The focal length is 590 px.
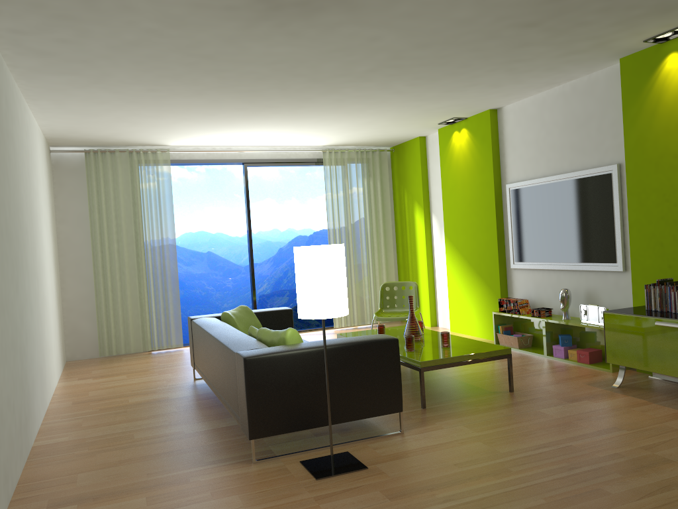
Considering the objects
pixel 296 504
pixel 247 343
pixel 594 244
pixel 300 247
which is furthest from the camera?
pixel 594 244

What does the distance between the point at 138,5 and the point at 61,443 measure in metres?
2.89

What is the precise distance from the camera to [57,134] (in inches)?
255

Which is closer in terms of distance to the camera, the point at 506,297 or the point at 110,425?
the point at 110,425

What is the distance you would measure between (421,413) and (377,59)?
8.75ft

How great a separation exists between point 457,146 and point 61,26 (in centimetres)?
486

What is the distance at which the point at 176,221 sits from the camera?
13.7 meters

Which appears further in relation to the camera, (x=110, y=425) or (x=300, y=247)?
(x=110, y=425)

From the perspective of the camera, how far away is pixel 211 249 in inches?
554

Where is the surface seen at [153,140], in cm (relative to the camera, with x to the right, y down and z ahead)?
(-225, -139, 713)

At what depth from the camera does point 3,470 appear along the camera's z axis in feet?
9.80

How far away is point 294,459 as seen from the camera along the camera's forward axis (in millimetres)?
3441

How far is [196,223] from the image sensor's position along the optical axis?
45.7ft

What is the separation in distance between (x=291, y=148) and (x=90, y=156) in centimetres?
265

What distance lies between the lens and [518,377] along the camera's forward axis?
198 inches

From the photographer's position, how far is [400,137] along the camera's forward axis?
8064 mm

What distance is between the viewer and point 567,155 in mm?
5683

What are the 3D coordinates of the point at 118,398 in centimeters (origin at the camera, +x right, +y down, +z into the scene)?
(-195, 127, 520)

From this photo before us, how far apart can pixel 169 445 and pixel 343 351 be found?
1333 millimetres

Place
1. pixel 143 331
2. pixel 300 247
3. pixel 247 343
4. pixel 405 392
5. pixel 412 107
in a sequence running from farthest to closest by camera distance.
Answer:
pixel 143 331, pixel 412 107, pixel 405 392, pixel 247 343, pixel 300 247

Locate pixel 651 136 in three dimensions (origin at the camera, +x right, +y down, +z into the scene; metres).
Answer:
(2.49, -0.94, 4.69)

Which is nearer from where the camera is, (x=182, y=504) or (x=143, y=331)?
(x=182, y=504)

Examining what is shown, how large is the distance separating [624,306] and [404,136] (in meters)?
3.88
